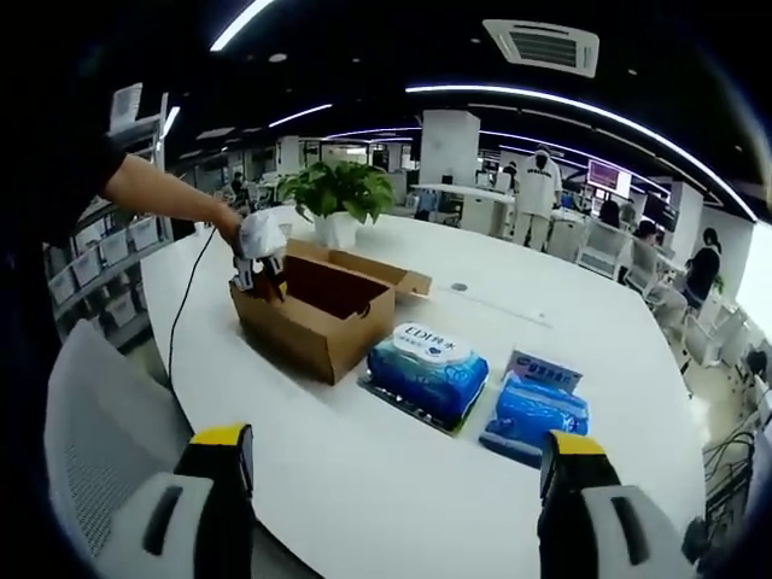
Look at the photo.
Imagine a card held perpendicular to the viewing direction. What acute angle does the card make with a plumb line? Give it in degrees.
28 deg
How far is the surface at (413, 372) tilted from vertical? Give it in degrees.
18 deg
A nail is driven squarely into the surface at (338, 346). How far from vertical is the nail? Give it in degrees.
90 deg
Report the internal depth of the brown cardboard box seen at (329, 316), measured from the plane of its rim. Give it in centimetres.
8.7 cm
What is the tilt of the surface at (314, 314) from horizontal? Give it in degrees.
2 deg
